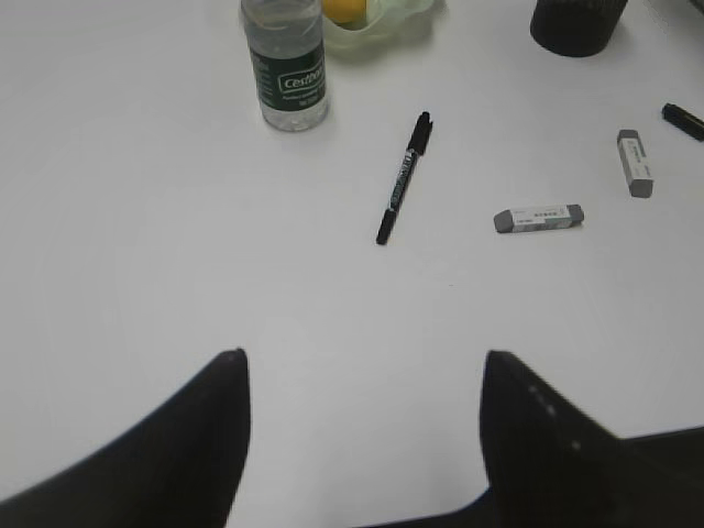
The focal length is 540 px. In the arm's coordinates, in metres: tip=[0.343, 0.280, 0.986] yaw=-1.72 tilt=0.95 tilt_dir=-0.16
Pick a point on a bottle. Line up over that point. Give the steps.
Bottle: pixel (284, 28)
Going straight down, the gripper lands at: (345, 519)
Offset right in the picture ≈ -0.052 m
Offset up in the picture ≈ 0.303 m
Picture right, in the arm's axes = (cos(yaw), sin(yaw)) = (cos(-1.72), sin(-1.72)) = (-0.149, -0.989)
Picture up, in the arm's axes = (-sin(yaw), cos(yaw)) = (0.989, -0.149)
Move = offset right × picture right + offset up × picture up = -0.052 × (-0.149, -0.989) + 0.303 × (0.989, -0.149) = (0.307, 0.006) m
Goal = tip + move = (0.343, 0.280) + (0.307, 0.006) = (0.650, 0.286) m
Length of the move = √(0.307² + 0.006²) = 0.307 m
Lined up to begin with (within 0.02 m)? 0.307 ≥ 0.02, so no
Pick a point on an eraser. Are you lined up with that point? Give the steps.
Eraser: pixel (639, 178)
Going straight down, the gripper lands at: (345, 519)
Offset right in the picture ≈ 0.226 m
Offset up in the picture ≈ 0.243 m
Picture right, in the arm's axes = (cos(yaw), sin(yaw)) = (cos(-1.72), sin(-1.72)) = (-0.149, -0.989)
Picture up, in the arm's axes = (-sin(yaw), cos(yaw)) = (0.989, -0.149)
Move = offset right × picture right + offset up × picture up = 0.226 × (-0.149, -0.989) + 0.243 × (0.989, -0.149) = (0.207, -0.260) m
Goal = tip + move = (0.343, 0.280) + (0.207, -0.260) = (0.550, 0.020) m
Length of the move = √(0.207² + (-0.260)²) = 0.332 m
Lined up (within 0.02 m)? 0.332 ≥ 0.02, so no
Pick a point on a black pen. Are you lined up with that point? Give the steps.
Black pen: pixel (424, 127)
Going straight down, the gripper lands at: (345, 519)
Offset right in the picture ≈ 0.061 m
Offset up in the picture ≈ 0.299 m
Picture right, in the arm's axes = (cos(yaw), sin(yaw)) = (cos(-1.72), sin(-1.72)) = (-0.149, -0.989)
Picture up, in the arm's axes = (-sin(yaw), cos(yaw)) = (0.989, -0.149)
Move = offset right × picture right + offset up × picture up = 0.061 × (-0.149, -0.989) + 0.299 × (0.989, -0.149) = (0.287, -0.105) m
Goal = tip + move = (0.343, 0.280) + (0.287, -0.105) = (0.630, 0.175) m
Length of the move = √(0.287² + (-0.105)²) = 0.306 m
Lined up (within 0.02 m)? 0.306 ≥ 0.02, so no
